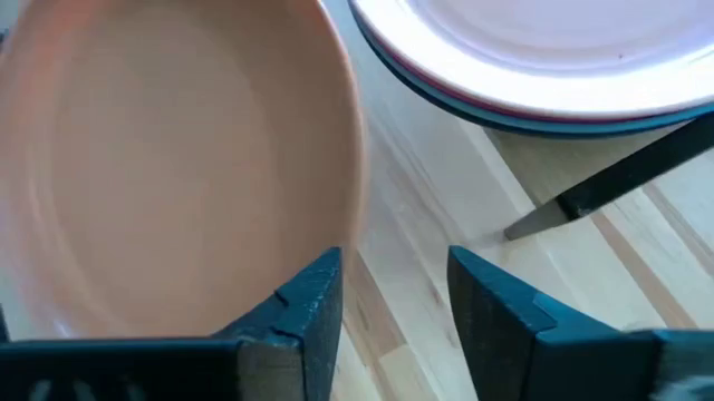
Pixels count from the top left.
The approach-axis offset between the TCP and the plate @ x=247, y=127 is 6.4 cm.
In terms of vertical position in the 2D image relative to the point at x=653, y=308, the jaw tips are further up.
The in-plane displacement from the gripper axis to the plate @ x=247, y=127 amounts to 6.2 cm left and 3.0 cm up.
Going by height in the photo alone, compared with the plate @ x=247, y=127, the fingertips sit lower.
